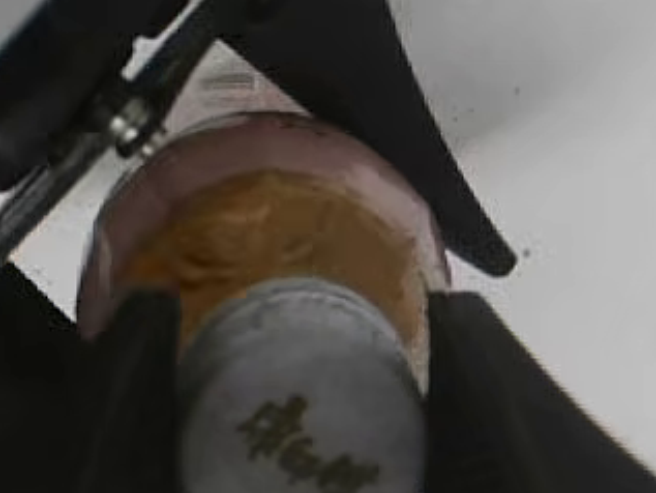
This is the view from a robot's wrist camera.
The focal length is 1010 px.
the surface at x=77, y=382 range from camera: 3.8 in
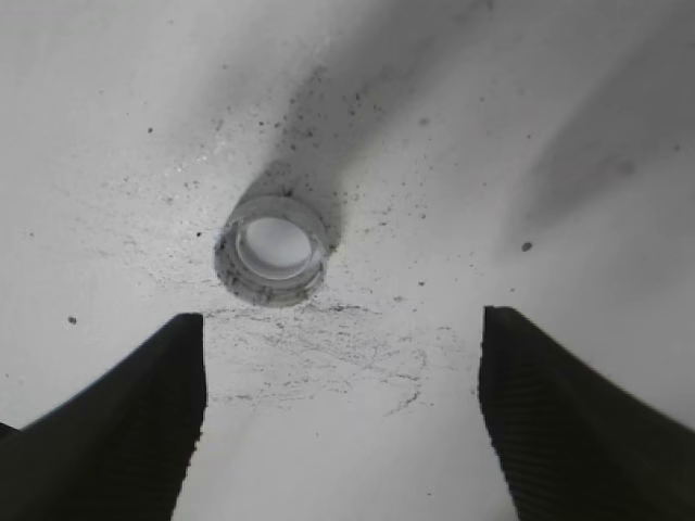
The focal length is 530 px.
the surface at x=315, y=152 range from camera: 5.2 in
